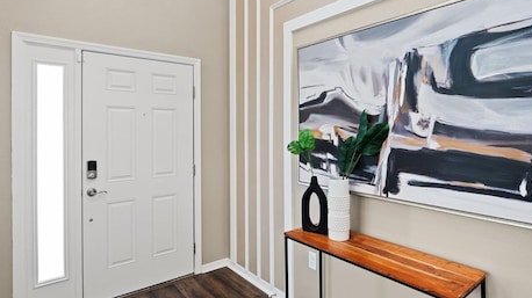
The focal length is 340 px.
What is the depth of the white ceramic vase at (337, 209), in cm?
191.5
